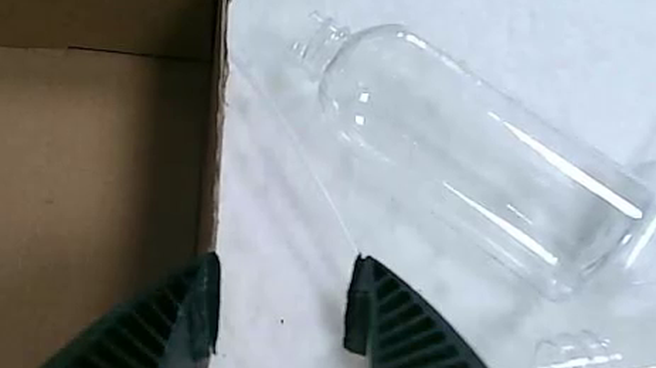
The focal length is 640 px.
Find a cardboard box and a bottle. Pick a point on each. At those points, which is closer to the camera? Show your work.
Cardboard box: pixel (43, 183), depth ≈ 20.3 cm
Bottle: pixel (445, 145), depth ≈ 22.4 cm
Comparison: 20.3 < 22.4
Answer: cardboard box
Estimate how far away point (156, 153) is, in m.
0.211
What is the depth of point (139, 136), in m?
0.214
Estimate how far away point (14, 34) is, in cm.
21.7
